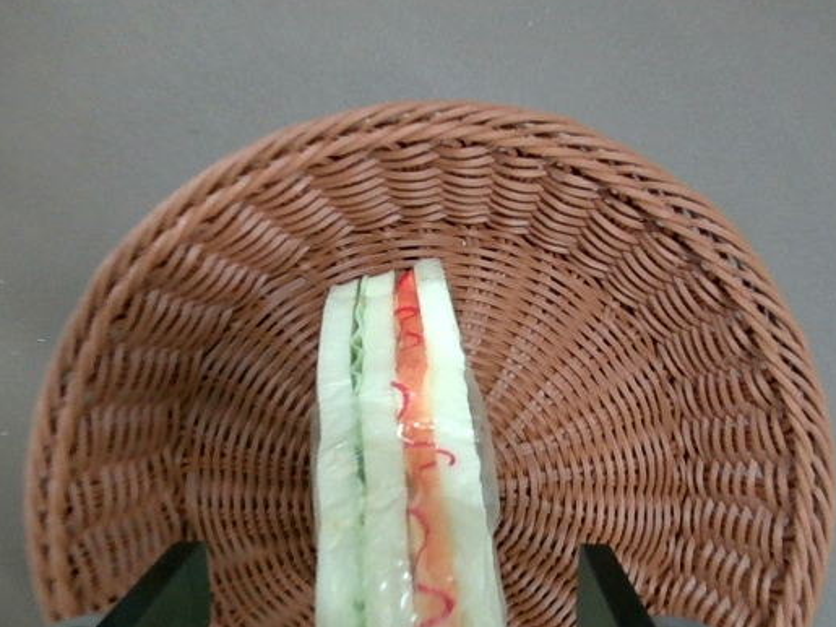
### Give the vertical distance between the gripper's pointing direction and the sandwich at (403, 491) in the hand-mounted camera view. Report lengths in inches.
0.4 inches up

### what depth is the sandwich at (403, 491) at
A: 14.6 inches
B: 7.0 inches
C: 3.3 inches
B: 7.0 inches

